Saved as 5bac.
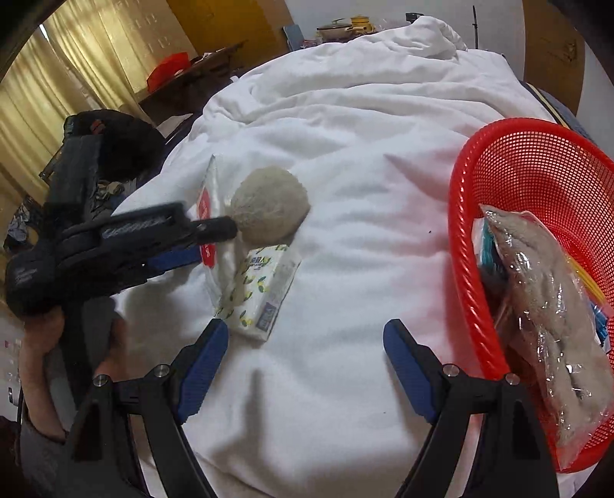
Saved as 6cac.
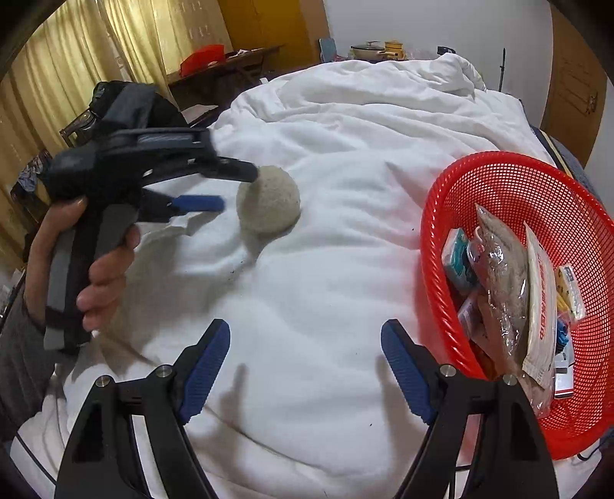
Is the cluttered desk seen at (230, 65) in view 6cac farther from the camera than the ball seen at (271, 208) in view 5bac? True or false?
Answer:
true
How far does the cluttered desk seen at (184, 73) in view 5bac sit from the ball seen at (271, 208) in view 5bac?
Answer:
71.1 inches
